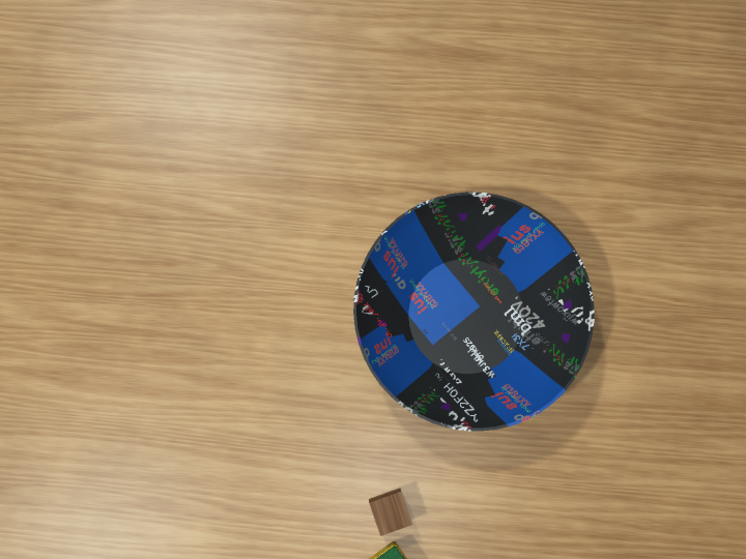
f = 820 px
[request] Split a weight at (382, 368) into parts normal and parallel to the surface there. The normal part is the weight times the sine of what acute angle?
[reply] 37 degrees
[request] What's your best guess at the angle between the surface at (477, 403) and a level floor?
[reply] 49 degrees
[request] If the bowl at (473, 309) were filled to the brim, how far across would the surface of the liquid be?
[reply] 0.20 metres
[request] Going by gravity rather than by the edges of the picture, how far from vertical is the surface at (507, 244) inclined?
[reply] 42 degrees
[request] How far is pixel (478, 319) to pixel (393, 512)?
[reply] 0.19 metres
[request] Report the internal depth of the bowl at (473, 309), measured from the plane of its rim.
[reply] 0.06 metres
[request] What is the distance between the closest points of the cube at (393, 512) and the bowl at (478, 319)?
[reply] 0.07 metres
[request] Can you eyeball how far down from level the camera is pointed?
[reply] 81 degrees
